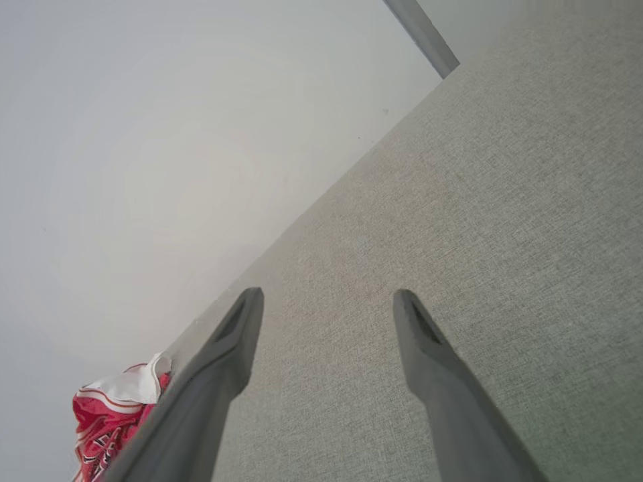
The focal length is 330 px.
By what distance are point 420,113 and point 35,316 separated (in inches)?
39.12

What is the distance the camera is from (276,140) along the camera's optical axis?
1.994 ft

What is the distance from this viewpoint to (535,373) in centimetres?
14.4

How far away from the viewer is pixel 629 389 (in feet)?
0.39

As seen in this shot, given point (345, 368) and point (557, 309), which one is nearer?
point (557, 309)

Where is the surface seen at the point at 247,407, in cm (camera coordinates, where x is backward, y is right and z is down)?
(-29.0, -6.5, 14.6)

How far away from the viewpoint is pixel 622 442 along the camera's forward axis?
0.11 m

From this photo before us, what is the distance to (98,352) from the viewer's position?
900mm

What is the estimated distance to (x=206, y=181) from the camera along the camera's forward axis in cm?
64.6

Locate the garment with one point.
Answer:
(114,414)

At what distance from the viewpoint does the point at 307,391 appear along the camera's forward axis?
245 mm

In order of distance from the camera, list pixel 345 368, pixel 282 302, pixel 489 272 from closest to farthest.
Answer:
pixel 489 272
pixel 345 368
pixel 282 302

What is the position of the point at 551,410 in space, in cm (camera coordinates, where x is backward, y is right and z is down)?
(-13.3, 9.4, 7.0)

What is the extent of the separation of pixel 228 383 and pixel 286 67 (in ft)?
1.84

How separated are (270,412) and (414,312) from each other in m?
0.21

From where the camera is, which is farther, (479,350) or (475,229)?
(475,229)

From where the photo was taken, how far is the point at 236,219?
69.5cm

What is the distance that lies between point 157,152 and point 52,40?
0.712 feet
